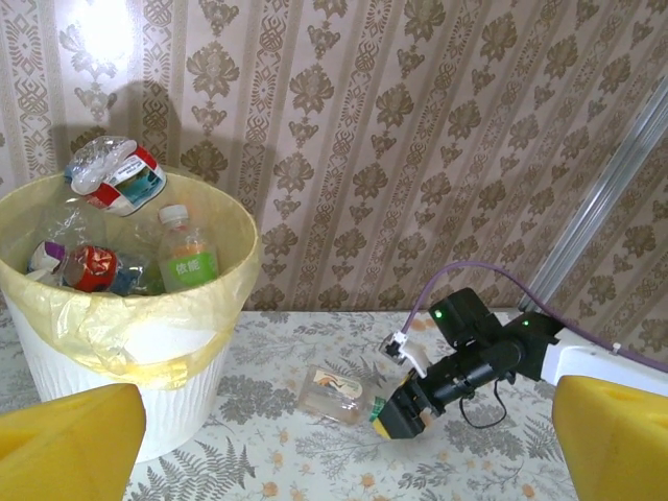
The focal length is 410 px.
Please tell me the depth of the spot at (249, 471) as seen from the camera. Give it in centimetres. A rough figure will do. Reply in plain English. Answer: The depth of the spot at (249, 471) is 54cm.
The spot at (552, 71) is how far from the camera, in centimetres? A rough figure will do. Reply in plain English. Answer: The estimated depth of the spot at (552, 71) from the camera is 70cm.
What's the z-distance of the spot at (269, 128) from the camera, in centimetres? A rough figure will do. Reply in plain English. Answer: The camera sees the spot at (269, 128) at a depth of 62cm.
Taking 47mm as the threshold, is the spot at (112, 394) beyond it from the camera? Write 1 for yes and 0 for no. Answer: 1
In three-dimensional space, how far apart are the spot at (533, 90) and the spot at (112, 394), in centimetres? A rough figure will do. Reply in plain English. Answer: The distance of the spot at (533, 90) from the spot at (112, 394) is about 81cm.
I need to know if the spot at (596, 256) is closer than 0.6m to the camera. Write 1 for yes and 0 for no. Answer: 0
